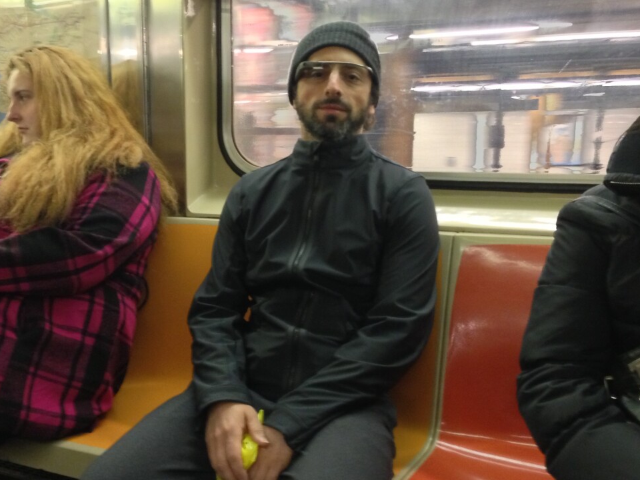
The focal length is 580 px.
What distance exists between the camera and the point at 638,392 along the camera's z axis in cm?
117

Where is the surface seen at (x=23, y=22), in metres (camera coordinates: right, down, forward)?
(-1.48, -1.09, 2.84)

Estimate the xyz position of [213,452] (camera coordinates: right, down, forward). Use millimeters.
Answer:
(-268, 531, 1434)

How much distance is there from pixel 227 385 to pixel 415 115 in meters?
1.39

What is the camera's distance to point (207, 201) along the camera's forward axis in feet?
8.78

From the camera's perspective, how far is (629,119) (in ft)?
6.98

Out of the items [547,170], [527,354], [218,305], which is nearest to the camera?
[527,354]

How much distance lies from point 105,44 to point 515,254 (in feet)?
6.66

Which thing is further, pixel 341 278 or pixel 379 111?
pixel 379 111

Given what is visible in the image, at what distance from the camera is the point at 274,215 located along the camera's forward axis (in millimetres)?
1790

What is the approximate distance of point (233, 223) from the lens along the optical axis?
188 centimetres

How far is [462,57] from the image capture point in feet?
7.45

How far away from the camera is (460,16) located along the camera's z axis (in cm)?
225

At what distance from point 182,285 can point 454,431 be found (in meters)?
1.15

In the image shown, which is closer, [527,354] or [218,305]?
[527,354]

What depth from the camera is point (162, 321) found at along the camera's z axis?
2.28 metres

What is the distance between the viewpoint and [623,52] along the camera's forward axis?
6.85 ft

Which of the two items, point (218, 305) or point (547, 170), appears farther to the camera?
point (547, 170)

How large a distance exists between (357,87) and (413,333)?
787 millimetres

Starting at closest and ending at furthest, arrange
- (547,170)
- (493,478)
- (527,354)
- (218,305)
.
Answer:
(527,354) < (493,478) < (218,305) < (547,170)

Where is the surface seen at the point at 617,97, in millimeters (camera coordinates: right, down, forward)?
(1080, -517, 2118)

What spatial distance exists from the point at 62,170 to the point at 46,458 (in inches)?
36.7

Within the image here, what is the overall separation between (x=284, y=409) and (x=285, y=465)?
0.13 meters
